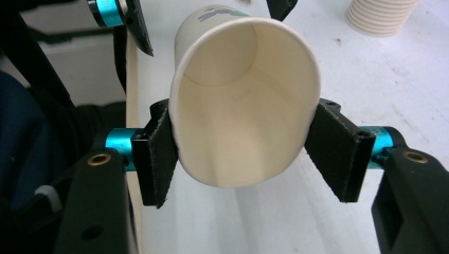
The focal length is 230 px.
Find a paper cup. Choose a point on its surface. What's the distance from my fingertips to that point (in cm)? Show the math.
Where the fingertips would meet: pixel (242, 140), depth ≈ 11.2 cm
Paper cup: pixel (245, 92), depth ≈ 15.2 cm
Forward = object depth − fingertip depth = 15.2 − 11.2 = 4.0 cm
Right of the fingertips ≈ 0.5 cm
Down from the fingertips ≈ -2.9 cm
Total distance = √(forward² + right² + down²) = √(4.0² + 0.5² + (-2.9)²) = 5.0 cm
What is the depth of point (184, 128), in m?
0.102
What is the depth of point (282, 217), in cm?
17.9
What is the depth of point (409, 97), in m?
0.242
